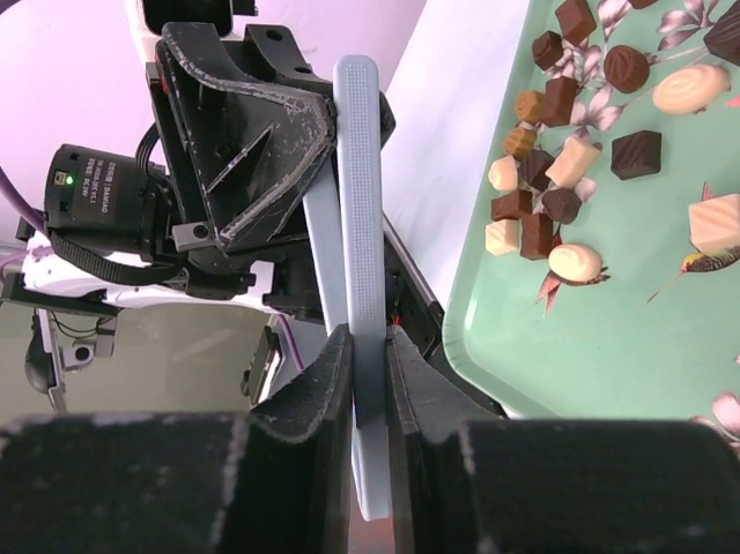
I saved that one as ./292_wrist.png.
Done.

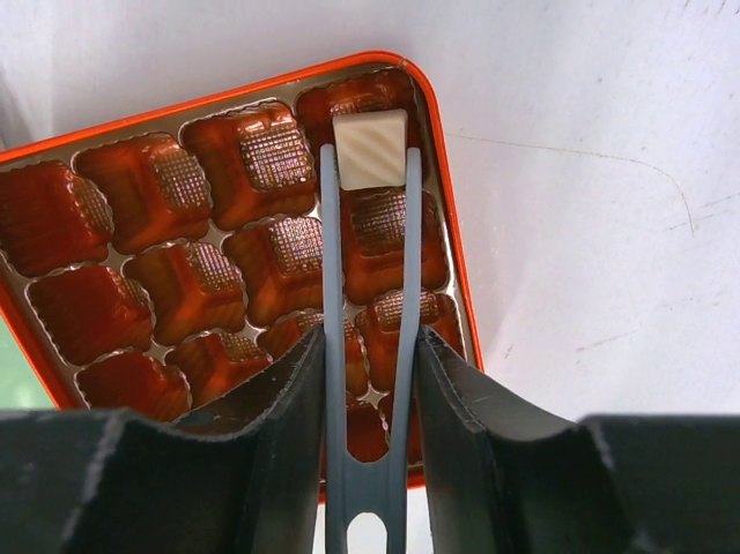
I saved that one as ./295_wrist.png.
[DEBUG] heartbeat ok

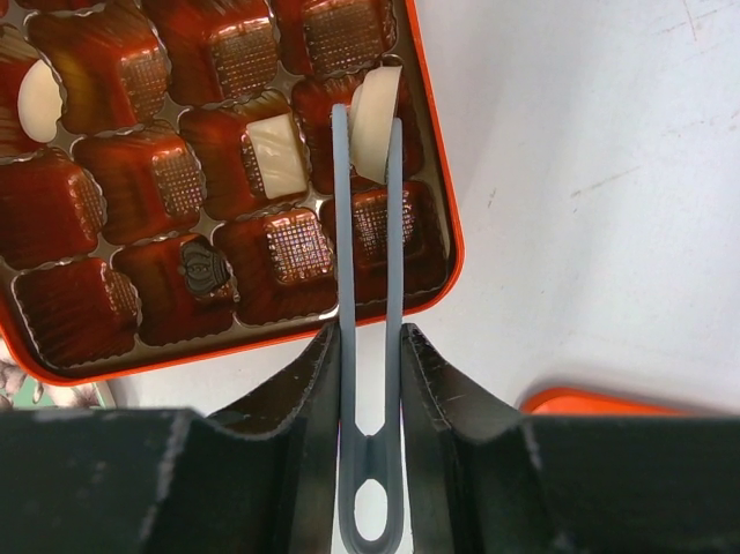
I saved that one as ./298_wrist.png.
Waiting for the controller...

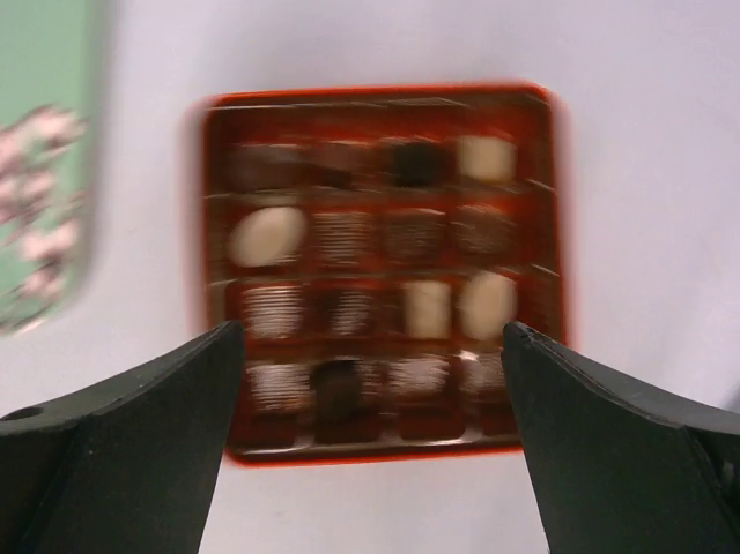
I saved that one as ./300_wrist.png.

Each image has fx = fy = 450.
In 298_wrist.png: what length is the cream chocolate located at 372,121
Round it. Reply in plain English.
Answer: Around 0.04 m long.
